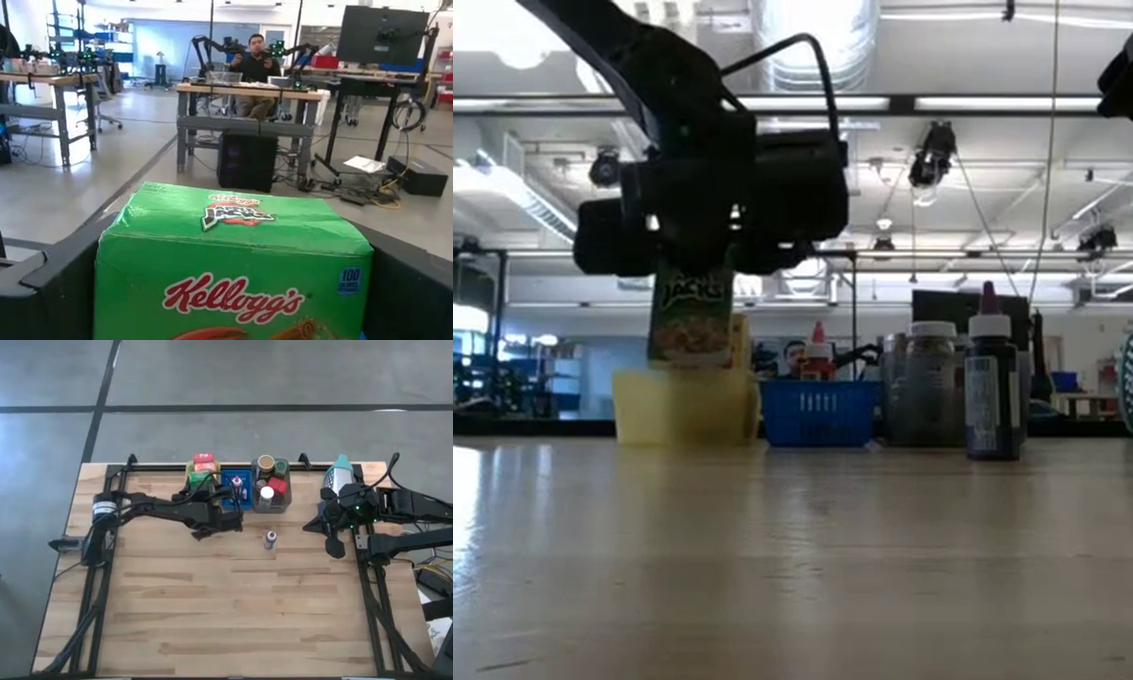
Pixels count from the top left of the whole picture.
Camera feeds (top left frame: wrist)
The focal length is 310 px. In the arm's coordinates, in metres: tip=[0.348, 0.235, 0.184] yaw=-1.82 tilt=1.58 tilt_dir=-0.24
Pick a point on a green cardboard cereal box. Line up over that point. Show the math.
Green cardboard cereal box: pixel (232, 265)
Where the gripper would land: (226, 225)
Offset right in the image ≈ -0.003 m
Offset up in the image ≈ -0.034 m
Image right, in the arm's axes = (cos(yaw), sin(yaw)) = (cos(-1.82), sin(-1.82)) = (-0.247, -0.969)
Image up, in the arm's axes = (-sin(yaw), cos(yaw)) = (0.969, -0.247)
Move = offset right * image right + offset up * image up = -0.003 * (-0.247, -0.969) + (-0.034) * (0.969, -0.247) = (-0.032, 0.011) m
Target = tip + move = (0.348, 0.235) + (-0.032, 0.011) = (0.316, 0.246) m
Length of the move = sqrt((-0.032)^2 + 0.011^2) = 0.034 m
Lined up already (within 0.02 m)? 0.034 >= 0.02, so no
